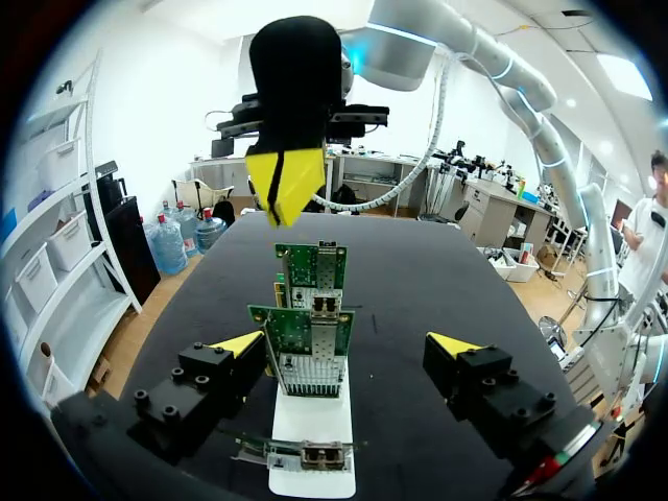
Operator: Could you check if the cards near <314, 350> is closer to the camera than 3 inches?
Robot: No.
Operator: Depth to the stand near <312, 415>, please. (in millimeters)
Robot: Approx. 183 millimeters.
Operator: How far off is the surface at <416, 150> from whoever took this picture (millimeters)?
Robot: Approx. 2558 millimeters.
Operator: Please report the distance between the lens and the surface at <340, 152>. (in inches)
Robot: Approx. 88.9 inches.
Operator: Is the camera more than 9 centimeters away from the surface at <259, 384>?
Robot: Yes.
